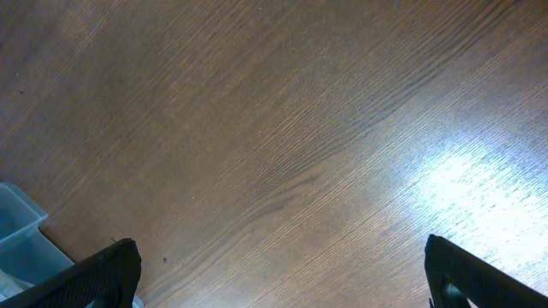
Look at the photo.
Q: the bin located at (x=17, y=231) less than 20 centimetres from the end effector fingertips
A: Nope
